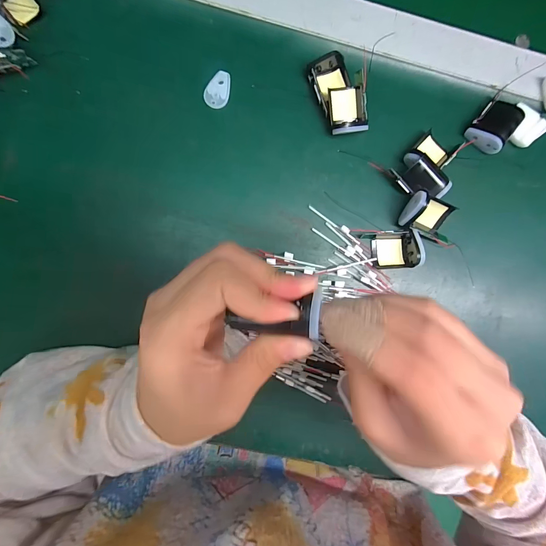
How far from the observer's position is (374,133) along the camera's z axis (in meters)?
0.287

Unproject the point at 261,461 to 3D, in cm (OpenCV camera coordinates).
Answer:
(-0.9, 17.7, 30.2)

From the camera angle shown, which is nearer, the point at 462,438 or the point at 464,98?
the point at 462,438

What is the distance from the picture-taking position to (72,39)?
0.920 ft

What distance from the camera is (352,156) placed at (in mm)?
288

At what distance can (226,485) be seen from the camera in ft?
0.870

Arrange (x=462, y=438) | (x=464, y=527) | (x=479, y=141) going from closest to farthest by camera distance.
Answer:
(x=462, y=438) < (x=464, y=527) < (x=479, y=141)

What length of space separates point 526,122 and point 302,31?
239 mm

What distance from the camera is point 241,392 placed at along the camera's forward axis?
14.2cm

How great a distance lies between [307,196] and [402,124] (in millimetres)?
121

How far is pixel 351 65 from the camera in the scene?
27.8 cm

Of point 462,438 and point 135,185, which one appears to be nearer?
point 462,438

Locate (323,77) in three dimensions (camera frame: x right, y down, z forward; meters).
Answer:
(0.049, -0.192, 0.284)

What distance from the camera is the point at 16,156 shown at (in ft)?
0.928

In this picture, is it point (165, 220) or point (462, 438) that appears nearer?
point (462, 438)

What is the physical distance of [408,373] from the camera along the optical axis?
0.373ft

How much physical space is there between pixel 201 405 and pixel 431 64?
356mm

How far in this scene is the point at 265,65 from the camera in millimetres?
283

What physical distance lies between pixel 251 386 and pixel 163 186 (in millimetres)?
218

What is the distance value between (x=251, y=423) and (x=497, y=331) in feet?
0.836

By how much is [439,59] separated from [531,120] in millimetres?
110

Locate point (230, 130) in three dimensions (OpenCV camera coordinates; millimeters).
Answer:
(-40, -137, 287)

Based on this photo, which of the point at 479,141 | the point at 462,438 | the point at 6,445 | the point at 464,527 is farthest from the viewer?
the point at 479,141
